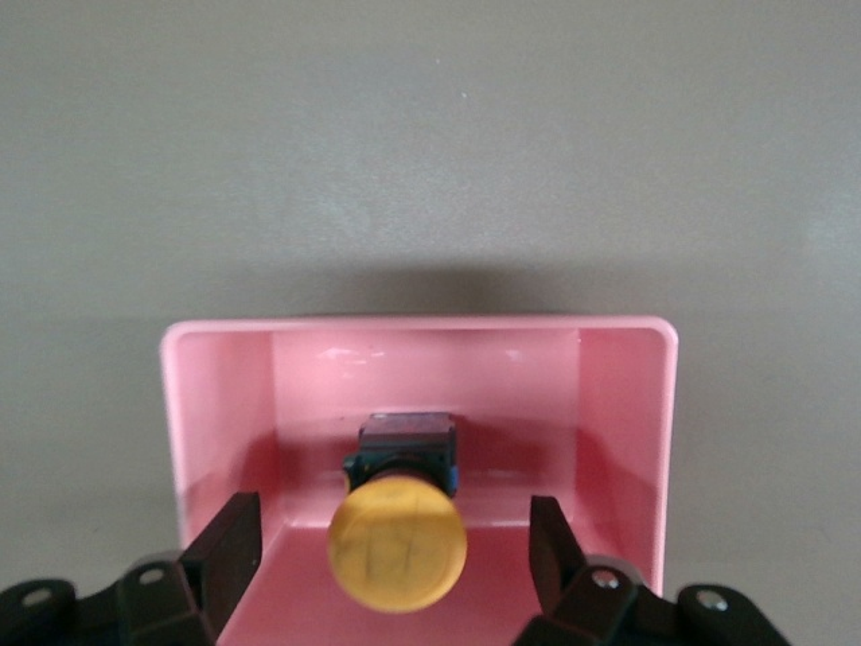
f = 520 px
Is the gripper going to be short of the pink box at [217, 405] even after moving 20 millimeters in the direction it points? Nope.
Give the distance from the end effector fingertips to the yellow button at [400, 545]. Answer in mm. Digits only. 24
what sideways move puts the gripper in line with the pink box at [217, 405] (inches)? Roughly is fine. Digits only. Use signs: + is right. -2
